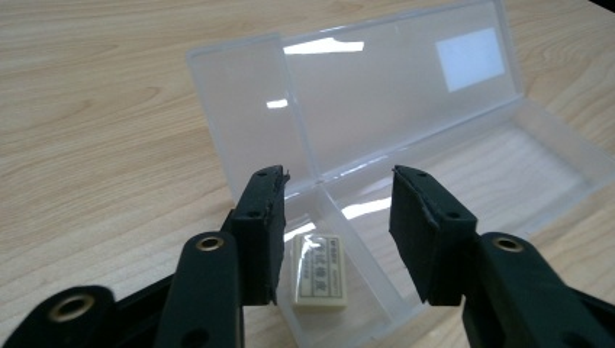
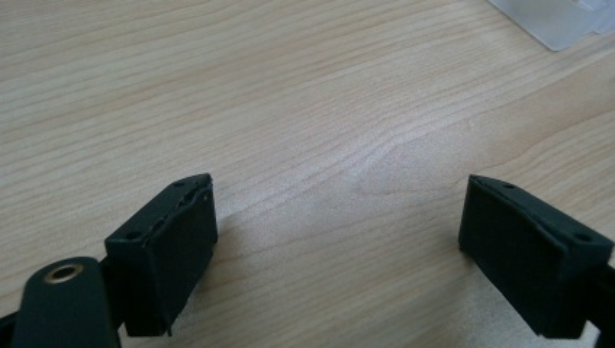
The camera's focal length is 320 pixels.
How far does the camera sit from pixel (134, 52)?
The depth is 0.14 meters.

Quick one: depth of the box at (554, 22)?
Its depth is about 0.15 meters.

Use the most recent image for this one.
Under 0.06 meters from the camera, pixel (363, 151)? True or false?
False.

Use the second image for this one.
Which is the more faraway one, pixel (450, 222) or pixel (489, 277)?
Pixel (450, 222).

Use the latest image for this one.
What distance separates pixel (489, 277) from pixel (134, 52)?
My estimate is 0.16 meters.

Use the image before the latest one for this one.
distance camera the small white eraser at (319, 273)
I'd estimate 0.14 meters.

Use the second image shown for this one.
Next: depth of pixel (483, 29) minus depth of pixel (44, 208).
My estimate is 0.04 meters.

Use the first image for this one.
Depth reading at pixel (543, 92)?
0.26 meters, roughly.

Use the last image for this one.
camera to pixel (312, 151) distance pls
Roughly 0.12 meters.

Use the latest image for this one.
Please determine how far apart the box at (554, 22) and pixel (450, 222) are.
About 0.12 meters.

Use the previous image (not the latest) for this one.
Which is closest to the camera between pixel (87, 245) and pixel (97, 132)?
Pretty sure it's pixel (87, 245).

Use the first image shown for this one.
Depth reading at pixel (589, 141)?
0.22 meters, roughly.

